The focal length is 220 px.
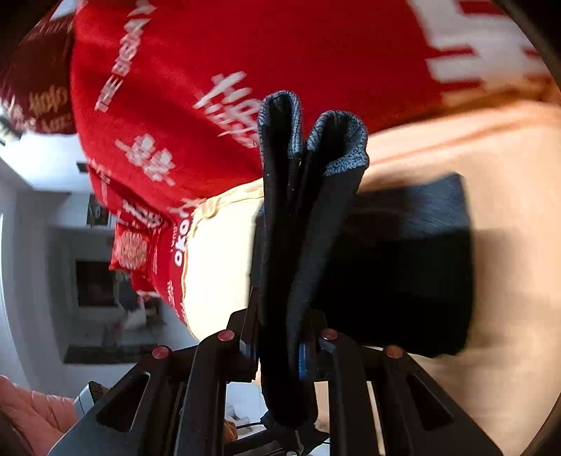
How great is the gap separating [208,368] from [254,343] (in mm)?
22

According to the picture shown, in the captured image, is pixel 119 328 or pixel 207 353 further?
pixel 119 328

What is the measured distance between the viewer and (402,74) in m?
0.135

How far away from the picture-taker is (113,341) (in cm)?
284.2

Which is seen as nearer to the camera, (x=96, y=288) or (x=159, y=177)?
(x=159, y=177)

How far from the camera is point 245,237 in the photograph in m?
0.482

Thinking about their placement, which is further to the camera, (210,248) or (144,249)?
(144,249)

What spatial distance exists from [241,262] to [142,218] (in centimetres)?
107.5

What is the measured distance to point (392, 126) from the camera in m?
0.218

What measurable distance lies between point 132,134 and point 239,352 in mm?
536

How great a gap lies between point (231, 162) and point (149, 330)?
14.085 ft

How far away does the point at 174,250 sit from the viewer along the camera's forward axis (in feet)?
3.023

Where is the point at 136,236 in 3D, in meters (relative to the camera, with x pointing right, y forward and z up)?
(-1.098, 1.453, 0.015)

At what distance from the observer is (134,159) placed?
0.488 m

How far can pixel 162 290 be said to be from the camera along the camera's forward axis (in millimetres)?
1092

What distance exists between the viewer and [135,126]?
1.180 ft

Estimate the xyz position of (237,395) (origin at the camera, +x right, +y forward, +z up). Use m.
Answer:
(-0.306, 1.369, -1.254)
